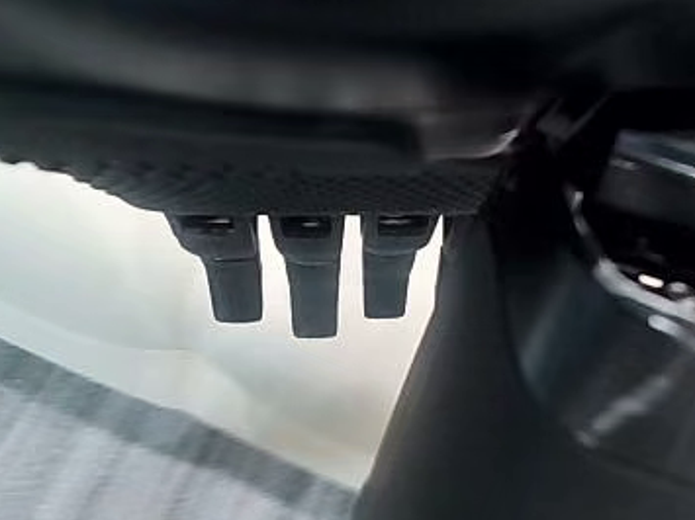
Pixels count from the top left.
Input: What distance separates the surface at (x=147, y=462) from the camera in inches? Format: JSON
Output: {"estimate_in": 22.4}
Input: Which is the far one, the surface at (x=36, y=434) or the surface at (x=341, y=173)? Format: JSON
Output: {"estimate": "surface at (x=36, y=434)"}
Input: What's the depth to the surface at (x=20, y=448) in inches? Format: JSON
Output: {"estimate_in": 21.7}
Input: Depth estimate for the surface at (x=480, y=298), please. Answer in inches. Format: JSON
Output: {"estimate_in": 2.6}
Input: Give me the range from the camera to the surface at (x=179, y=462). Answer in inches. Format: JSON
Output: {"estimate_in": 22.7}
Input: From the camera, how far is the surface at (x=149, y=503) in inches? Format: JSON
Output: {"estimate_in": 22.0}
